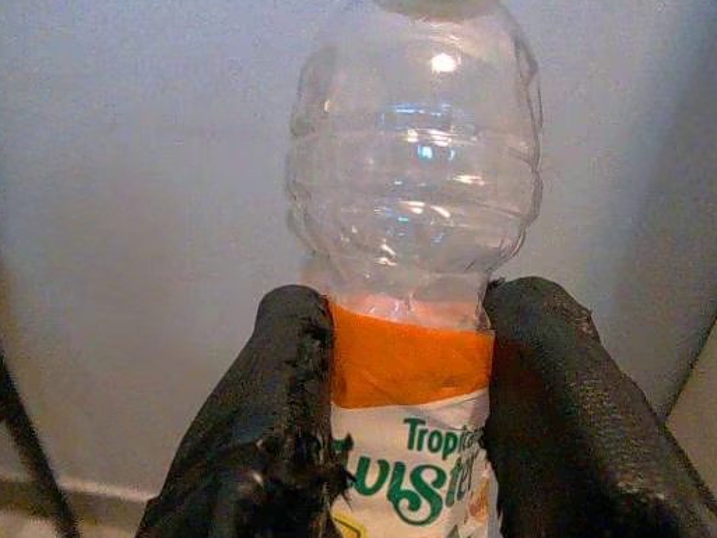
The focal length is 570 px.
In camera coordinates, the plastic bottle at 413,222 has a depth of 84 millimeters.
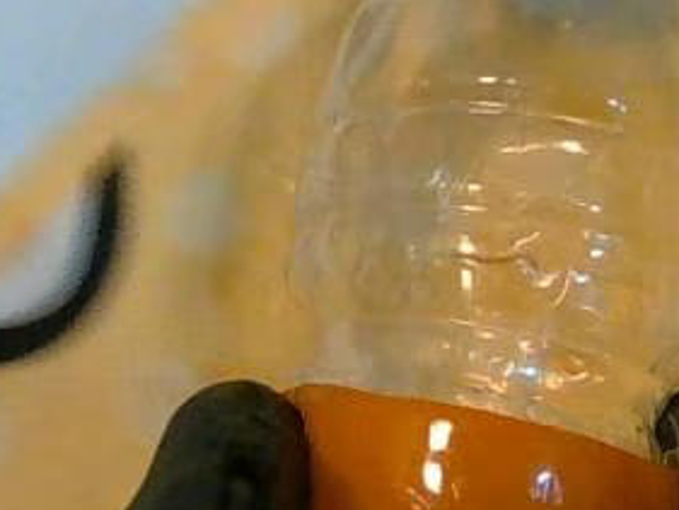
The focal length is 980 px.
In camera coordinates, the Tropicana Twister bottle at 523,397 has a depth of 91 millimeters.
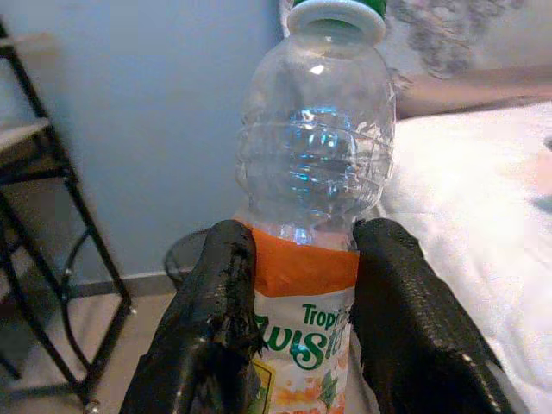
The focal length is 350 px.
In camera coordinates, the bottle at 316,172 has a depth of 86 millimeters.
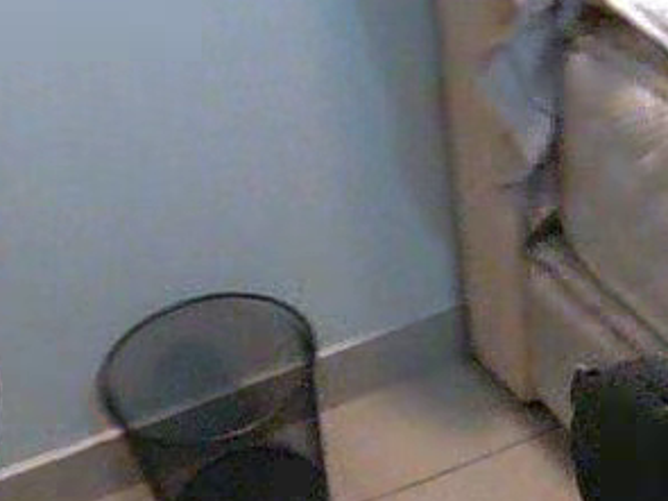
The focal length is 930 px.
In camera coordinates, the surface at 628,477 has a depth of 91 millimeters.
